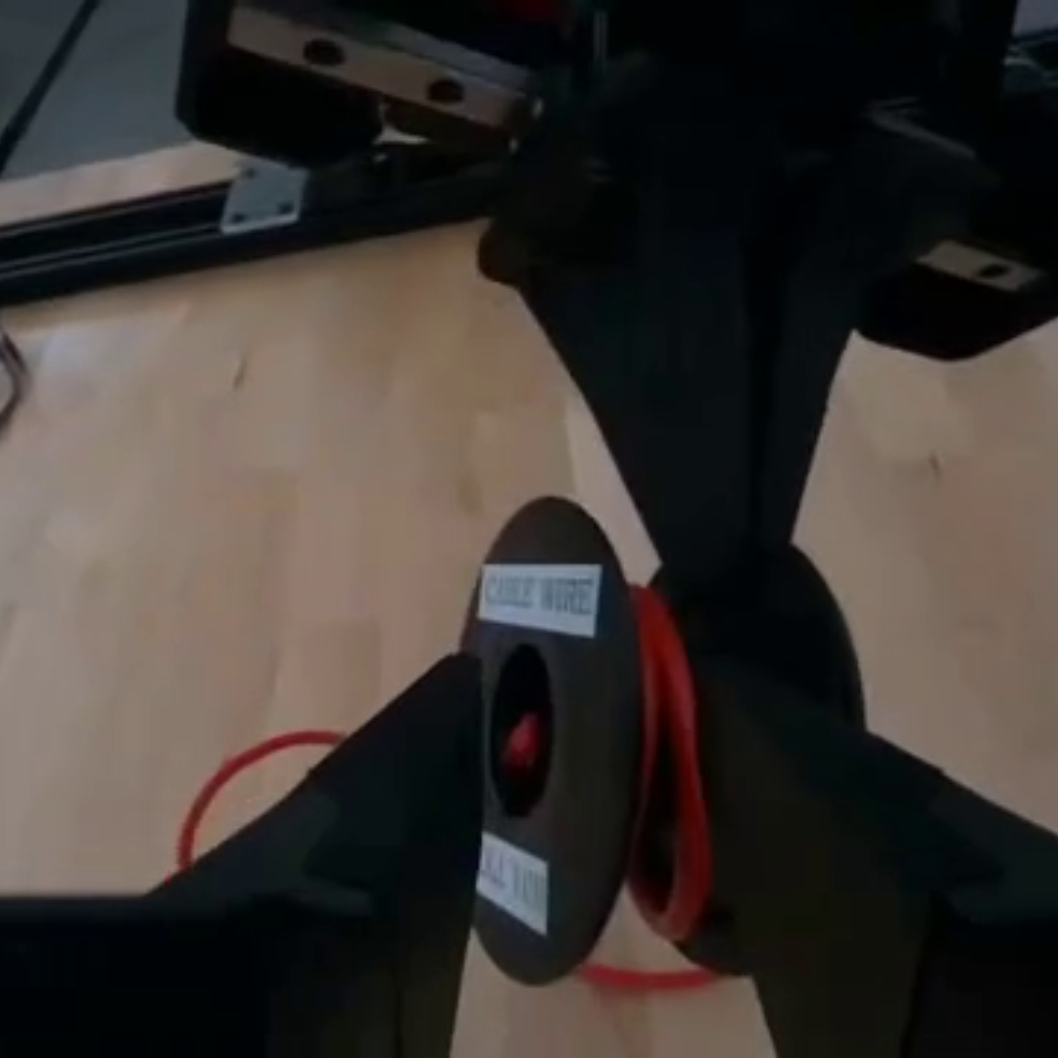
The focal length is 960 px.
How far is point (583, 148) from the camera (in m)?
0.14
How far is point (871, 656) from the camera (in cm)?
34.1
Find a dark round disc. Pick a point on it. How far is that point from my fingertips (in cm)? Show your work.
Where the fingertips would meet: pixel (593, 703), depth ≈ 11.0 cm
Dark round disc: pixel (548, 636), depth ≈ 12.4 cm
Forward = object depth − fingertip depth = 12.4 − 11.0 = 1.4 cm
Right of the fingertips ≈ -0.5 cm
Down from the fingertips ≈ -0.6 cm
Straight-line distance = √(forward² + right² + down²) = √(1.4² + (-0.5)² + (-0.6)²) = 1.6 cm
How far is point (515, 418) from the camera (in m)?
0.46
